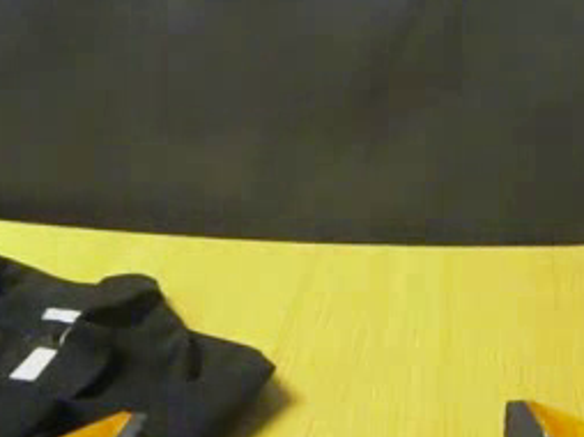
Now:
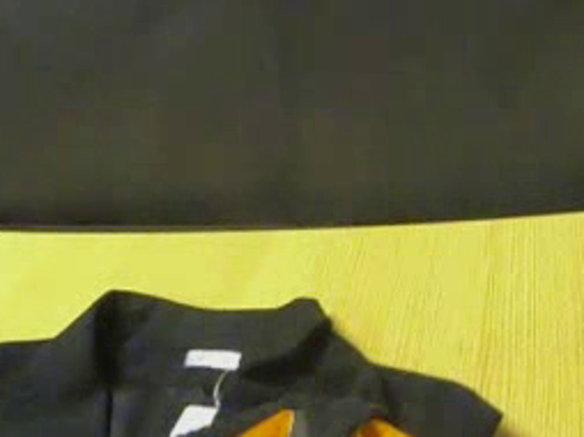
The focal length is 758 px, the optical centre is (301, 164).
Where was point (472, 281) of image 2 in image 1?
[280, 286]
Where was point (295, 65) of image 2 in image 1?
[168, 97]
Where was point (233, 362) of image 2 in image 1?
[80, 316]
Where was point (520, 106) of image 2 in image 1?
[346, 151]
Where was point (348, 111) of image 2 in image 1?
[205, 140]
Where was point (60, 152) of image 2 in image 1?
out of view
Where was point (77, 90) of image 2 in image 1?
out of view
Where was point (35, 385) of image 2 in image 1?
out of view
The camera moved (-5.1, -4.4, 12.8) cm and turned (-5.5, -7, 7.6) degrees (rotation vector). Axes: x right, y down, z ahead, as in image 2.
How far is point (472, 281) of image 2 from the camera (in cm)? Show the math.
In image 1: (280, 286)
Lens distortion: too large to triangulate
Estimated depth ≈ 54.4 cm
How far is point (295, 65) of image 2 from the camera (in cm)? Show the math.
In image 1: (168, 97)
Lens distortion: too large to triangulate
Estimated depth ≈ 63.4 cm
